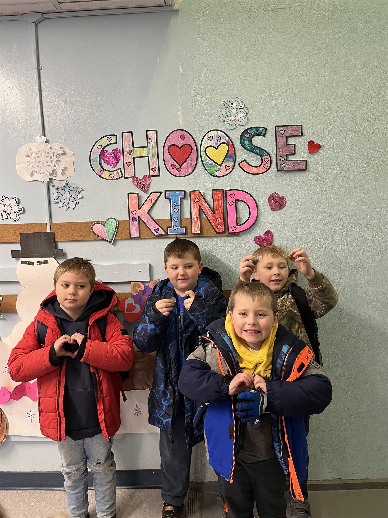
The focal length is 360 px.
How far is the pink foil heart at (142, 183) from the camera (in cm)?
179.7
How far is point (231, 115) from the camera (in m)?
1.740
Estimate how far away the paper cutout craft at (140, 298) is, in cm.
182.4
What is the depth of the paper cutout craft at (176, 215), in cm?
179.4
